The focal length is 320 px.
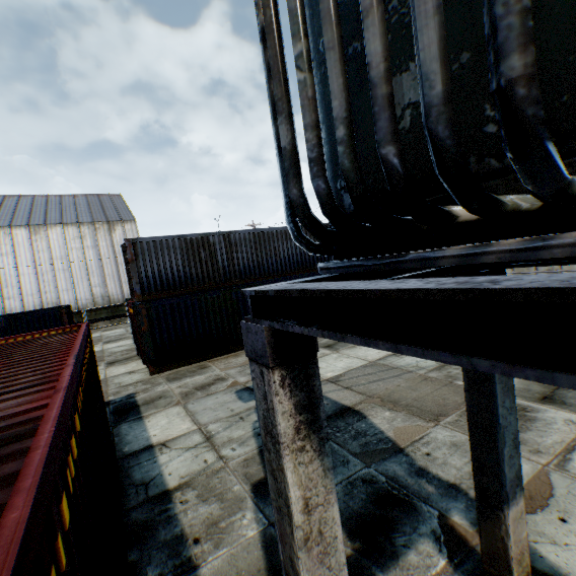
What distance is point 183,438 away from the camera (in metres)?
7.77

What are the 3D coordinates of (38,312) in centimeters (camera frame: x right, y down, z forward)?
(-1659, 166, 2170)

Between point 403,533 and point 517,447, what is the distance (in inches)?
88.4

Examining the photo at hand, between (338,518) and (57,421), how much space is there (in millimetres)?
1834

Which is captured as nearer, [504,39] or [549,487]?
[504,39]

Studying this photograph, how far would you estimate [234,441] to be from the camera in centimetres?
728

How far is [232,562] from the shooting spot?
4.26 metres

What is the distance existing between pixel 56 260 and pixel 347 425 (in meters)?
37.3

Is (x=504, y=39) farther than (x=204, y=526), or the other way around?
(x=204, y=526)

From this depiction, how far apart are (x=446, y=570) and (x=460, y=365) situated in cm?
450

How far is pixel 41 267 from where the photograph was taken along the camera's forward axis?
33163mm

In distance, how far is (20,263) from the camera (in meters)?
32.5

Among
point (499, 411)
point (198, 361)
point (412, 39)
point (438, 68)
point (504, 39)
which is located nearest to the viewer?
point (504, 39)

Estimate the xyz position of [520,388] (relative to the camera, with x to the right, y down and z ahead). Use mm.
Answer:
(5604, 2434, 7743)

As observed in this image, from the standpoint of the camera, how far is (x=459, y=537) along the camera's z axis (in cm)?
411

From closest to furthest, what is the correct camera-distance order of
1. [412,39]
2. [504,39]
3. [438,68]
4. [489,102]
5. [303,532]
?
[504,39]
[438,68]
[489,102]
[412,39]
[303,532]

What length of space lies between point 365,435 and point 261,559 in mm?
3227

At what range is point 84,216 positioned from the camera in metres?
37.6

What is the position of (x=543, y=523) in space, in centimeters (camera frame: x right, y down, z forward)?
(329, 304, 413)

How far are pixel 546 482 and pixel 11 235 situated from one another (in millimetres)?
42617

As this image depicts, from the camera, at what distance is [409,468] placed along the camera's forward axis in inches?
219

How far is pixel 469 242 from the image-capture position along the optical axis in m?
1.48

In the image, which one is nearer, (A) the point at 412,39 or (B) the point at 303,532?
(A) the point at 412,39
